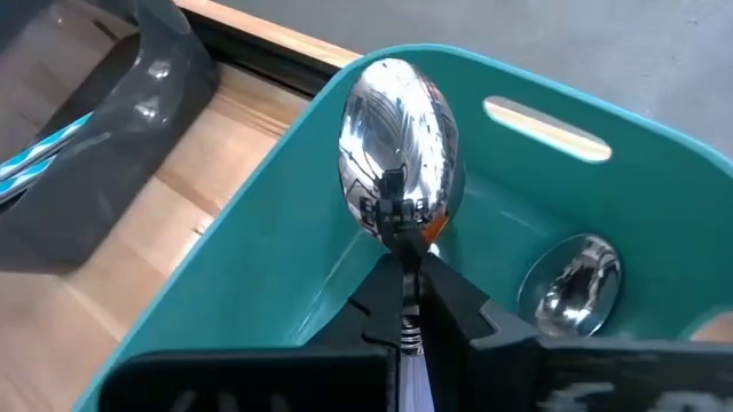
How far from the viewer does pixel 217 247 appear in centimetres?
13.1

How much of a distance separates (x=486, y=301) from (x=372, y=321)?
0.080 ft

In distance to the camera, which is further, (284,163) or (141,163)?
(141,163)

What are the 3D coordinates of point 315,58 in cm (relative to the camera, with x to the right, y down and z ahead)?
(-3.6, -9.1, 22.9)

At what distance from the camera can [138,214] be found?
241 mm

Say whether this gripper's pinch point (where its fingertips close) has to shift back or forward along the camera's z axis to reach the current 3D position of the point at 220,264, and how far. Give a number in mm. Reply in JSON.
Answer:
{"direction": "forward", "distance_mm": 26}

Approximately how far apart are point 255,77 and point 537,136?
19.6 centimetres

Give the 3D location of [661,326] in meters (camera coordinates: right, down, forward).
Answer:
(0.097, 0.041, 0.125)

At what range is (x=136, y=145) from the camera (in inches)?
9.07

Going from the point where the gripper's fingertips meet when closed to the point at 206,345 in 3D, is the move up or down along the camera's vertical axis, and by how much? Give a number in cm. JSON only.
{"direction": "down", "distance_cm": 3.6}

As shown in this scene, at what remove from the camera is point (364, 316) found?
67 millimetres

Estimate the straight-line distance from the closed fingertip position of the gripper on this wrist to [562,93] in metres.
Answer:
0.074

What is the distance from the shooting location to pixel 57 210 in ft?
0.686

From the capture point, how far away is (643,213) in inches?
4.92

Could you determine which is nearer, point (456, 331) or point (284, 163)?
point (456, 331)

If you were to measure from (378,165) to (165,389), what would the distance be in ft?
0.241

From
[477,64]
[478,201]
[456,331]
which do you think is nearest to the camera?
[456,331]

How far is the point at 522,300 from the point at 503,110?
0.277 feet

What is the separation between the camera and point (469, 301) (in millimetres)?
74

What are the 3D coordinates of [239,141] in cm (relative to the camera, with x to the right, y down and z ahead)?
(-8.7, -4.3, 24.2)

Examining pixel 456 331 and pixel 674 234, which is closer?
pixel 456 331

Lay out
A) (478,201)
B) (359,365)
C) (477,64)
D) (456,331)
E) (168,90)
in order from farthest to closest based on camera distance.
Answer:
(168,90) → (478,201) → (477,64) → (456,331) → (359,365)

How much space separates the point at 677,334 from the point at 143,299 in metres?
0.255

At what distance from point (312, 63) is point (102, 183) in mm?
147

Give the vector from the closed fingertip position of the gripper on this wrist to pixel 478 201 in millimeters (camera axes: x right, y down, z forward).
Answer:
(42, -21, 78)

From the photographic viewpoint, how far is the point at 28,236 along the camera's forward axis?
8.02 inches

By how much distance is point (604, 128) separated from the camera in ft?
0.385
